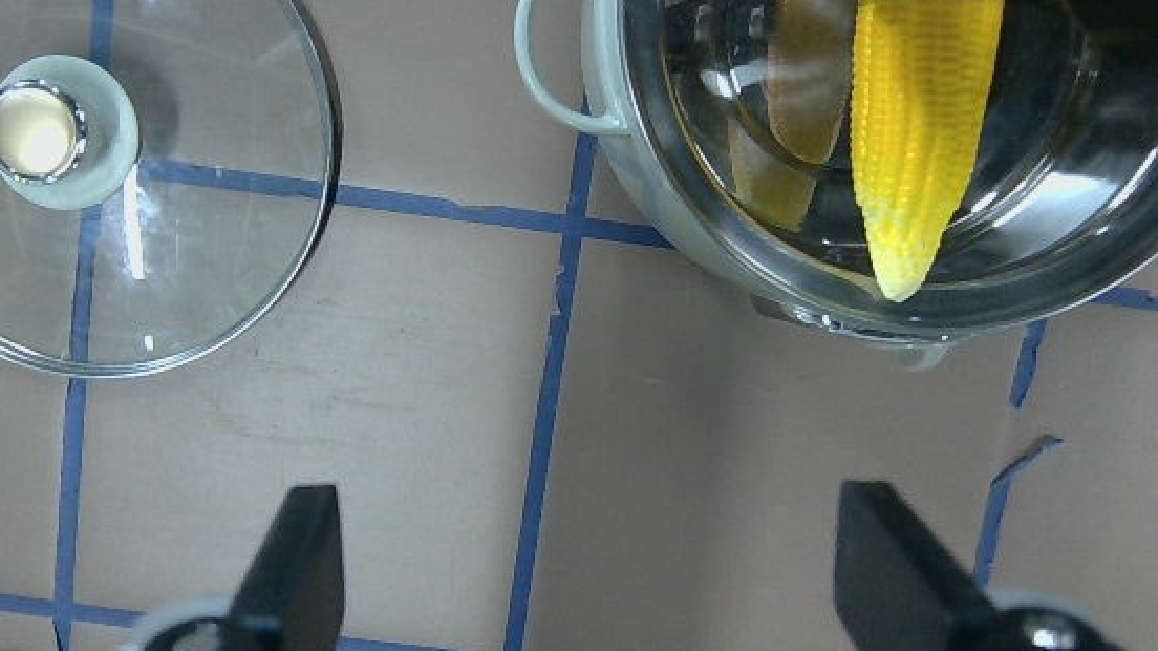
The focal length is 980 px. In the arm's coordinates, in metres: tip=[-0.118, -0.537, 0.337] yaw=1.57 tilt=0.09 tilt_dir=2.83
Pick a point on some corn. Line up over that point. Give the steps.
Corn: pixel (924, 68)
Going straight down, the gripper lands at: (539, 279)
Error right in the picture ≈ 0.126 m
Error up in the picture ≈ 0.087 m
Picture right, in the arm's axes = (cos(yaw), sin(yaw)) = (cos(1.57), sin(1.57)) = (0.001, 1.000)
Picture up, in the arm's axes = (-sin(yaw), cos(yaw)) = (-1.000, 0.001)
Move = error right × picture right + error up × picture up = 0.126 × (0.001, 1.000) + 0.087 × (-1.000, 0.001) = (-0.087, 0.126) m
Target = tip + move = (-0.118, -0.537) + (-0.087, 0.126) = (-0.205, -0.411) m
Length of the move = √((-0.087)² + 0.126²) = 0.153 m
Lined up before the move (within 0.02 m)? 0.153 ≥ 0.02, so no
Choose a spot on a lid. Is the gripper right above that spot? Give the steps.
Lid: pixel (93, 103)
Going straight down, the gripper lands at: (539, 279)
Error right in the picture ≈ -0.197 m
Error up in the picture ≈ 0.087 m
Picture right, in the arm's axes = (cos(yaw), sin(yaw)) = (cos(1.57), sin(1.57)) = (0.001, 1.000)
Picture up, in the arm's axes = (-sin(yaw), cos(yaw)) = (-1.000, 0.001)
Move = error right × picture right + error up × picture up = -0.197 × (0.001, 1.000) + 0.087 × (-1.000, 0.001) = (-0.087, -0.197) m
Target = tip + move = (-0.118, -0.537) + (-0.087, -0.197) = (-0.205, -0.734) m
Length of the move = √((-0.087)² + (-0.197)²) = 0.215 m
Lined up (within 0.02 m)? 0.215 ≥ 0.02, so no
